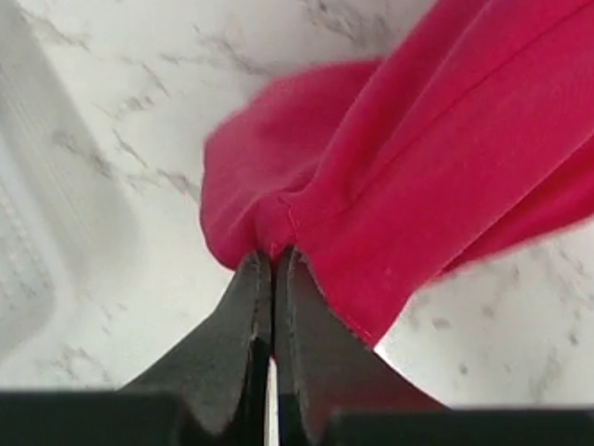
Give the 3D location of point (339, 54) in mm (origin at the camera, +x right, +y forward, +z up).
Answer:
(29, 468, 114)

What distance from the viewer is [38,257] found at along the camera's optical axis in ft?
1.652

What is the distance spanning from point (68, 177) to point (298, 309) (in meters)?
0.428

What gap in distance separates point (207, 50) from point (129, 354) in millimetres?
221

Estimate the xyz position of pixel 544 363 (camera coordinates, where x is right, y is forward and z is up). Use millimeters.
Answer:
(159, 458, -89)

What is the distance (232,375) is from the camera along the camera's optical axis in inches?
3.27

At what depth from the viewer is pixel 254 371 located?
0.282ft

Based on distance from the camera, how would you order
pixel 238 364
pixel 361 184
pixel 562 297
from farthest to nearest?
pixel 562 297 > pixel 361 184 > pixel 238 364

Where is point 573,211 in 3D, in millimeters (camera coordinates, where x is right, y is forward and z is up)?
(168, 428, 7)

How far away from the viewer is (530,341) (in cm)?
45.8

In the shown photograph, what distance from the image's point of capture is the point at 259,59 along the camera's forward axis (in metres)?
0.476

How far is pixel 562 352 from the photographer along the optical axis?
1.496ft

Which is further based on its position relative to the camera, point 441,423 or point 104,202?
point 104,202

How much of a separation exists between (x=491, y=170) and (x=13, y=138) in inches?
16.91

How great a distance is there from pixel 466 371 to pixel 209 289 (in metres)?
0.180

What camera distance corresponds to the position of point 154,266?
0.494 m

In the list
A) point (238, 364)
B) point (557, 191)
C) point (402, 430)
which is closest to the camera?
point (402, 430)

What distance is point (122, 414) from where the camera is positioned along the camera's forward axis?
1.33 inches

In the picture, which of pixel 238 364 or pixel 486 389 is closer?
pixel 238 364

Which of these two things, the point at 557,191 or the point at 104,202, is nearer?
the point at 557,191

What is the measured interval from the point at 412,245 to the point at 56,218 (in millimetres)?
397

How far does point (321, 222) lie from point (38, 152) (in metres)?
0.403

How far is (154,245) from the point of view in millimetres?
493
